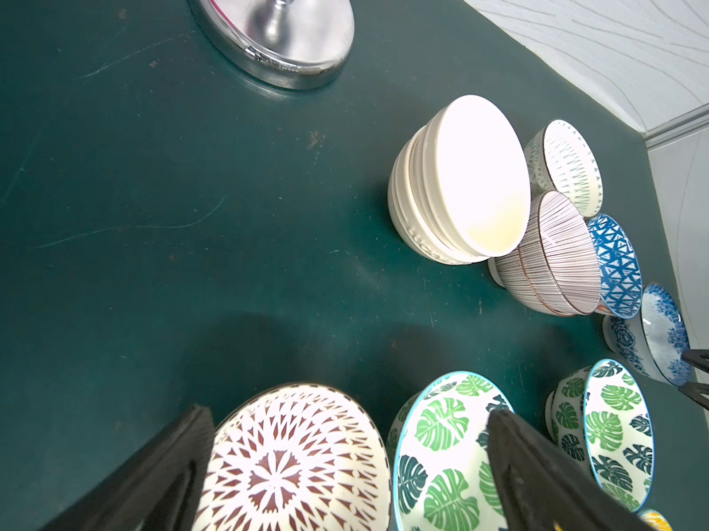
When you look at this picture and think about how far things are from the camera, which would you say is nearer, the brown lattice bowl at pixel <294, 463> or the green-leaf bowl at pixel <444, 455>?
The brown lattice bowl
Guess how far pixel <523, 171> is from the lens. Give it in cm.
Approx. 24.4 cm
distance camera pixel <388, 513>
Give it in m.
Approx. 0.168 m
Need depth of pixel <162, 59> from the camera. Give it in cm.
Approx. 21.0 cm
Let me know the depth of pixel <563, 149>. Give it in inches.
Approx. 14.4 in
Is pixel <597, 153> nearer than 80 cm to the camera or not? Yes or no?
Yes
